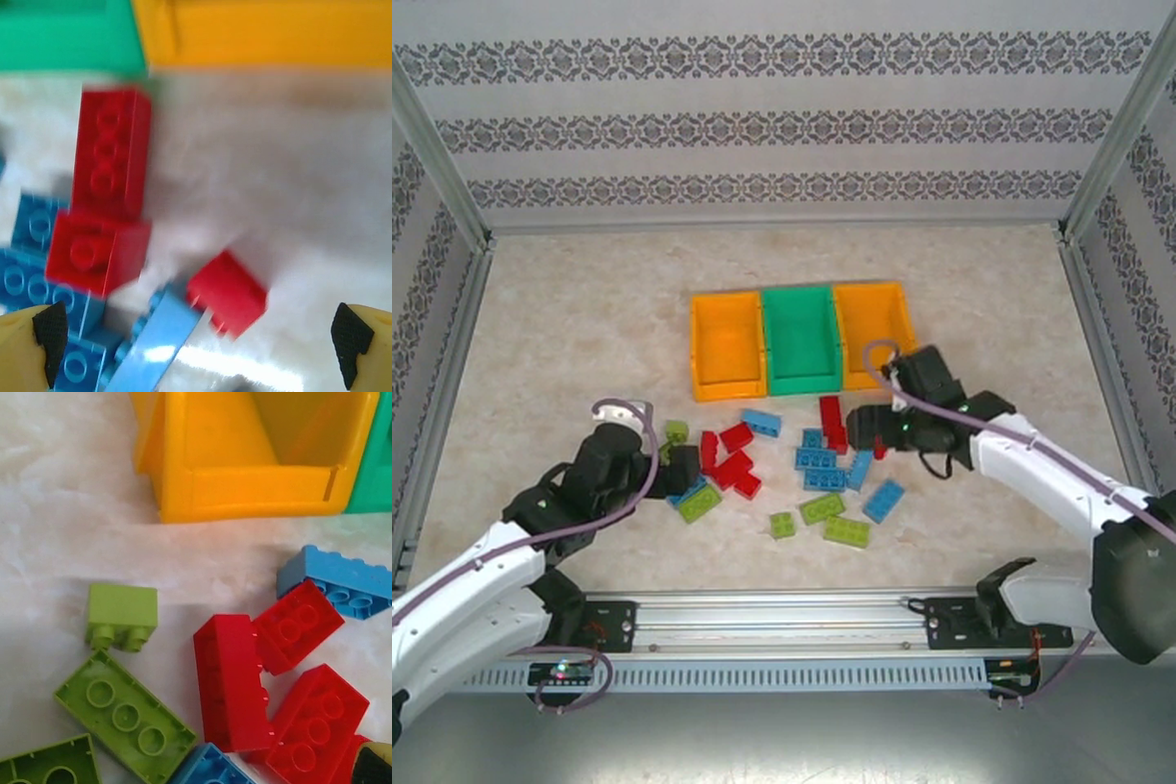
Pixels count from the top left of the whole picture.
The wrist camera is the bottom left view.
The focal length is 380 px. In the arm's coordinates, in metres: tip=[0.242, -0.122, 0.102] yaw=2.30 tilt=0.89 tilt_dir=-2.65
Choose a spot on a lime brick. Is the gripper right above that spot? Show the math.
Lime brick: pixel (125, 718)
Where the gripper would land: (110, 769)
Gap right in the picture ≈ 0.004 m
Gap up in the picture ≈ 0.021 m
Picture right, in the arm's axes = (cos(yaw), sin(yaw)) = (cos(2.30), sin(2.30)) = (-0.666, 0.746)
Picture up, in the arm's axes = (-sin(yaw), cos(yaw)) = (-0.746, -0.666)
Move = gap right * picture right + gap up * picture up = 0.004 * (-0.666, 0.746) + 0.021 * (-0.746, -0.666) = (-0.018, -0.011) m
Goal = tip + move = (0.242, -0.122) + (-0.018, -0.011) = (0.224, -0.133) m
Length of the move = sqrt((-0.018)^2 + (-0.011)^2) = 0.021 m
Lined up (within 0.02 m)? 0.021 >= 0.02, so no
